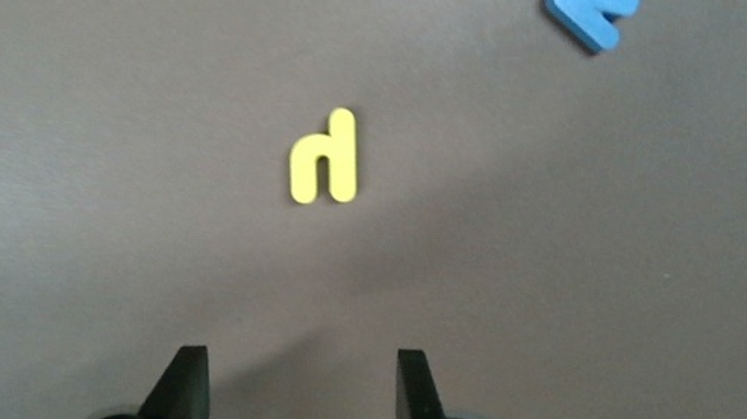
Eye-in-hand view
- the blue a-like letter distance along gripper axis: 6.5 centimetres
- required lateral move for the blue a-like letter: right
